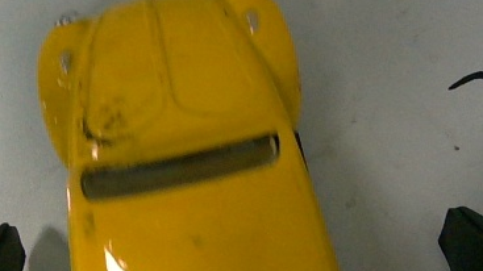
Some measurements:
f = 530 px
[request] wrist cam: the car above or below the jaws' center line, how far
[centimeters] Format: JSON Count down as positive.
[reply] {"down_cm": -1.6}
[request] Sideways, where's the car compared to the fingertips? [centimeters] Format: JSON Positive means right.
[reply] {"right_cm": -0.4}
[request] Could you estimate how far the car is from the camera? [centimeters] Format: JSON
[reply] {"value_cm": 7.8}
